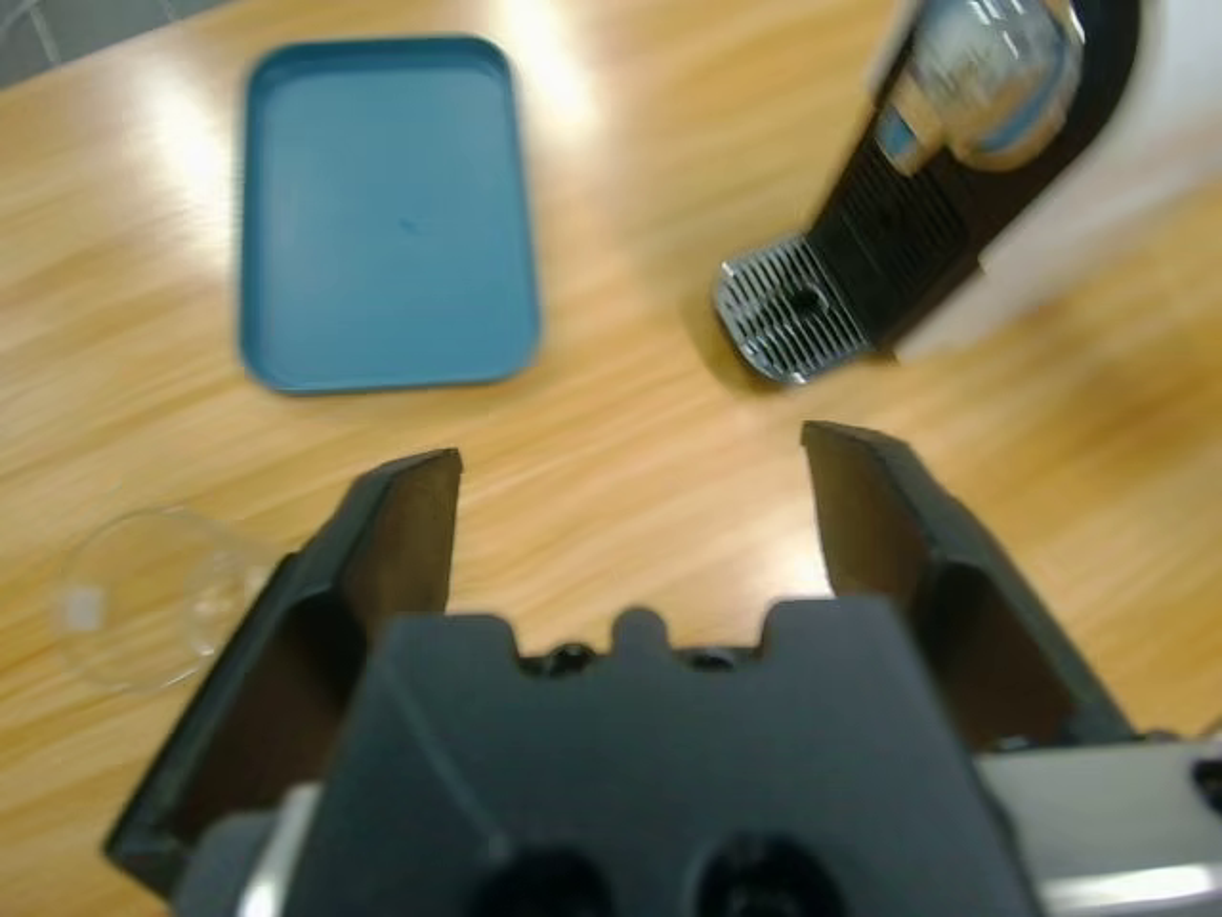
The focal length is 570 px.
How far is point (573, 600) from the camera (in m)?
0.306
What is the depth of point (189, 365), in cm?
31.6
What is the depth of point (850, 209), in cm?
29.4
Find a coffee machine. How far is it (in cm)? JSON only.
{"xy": [1037, 125], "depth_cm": 18.8}
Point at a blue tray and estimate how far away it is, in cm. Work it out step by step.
Position in the image: (388, 256)
Edges: (242, 222), (526, 206)
Size in the image = √((526 - 242)² + (222 - 206)²) = 284 px
Physical size ≈ 16.6 cm
Depth = focal length · physical size / size in the image = 570 · 16.6 / 284 = 33.3 cm
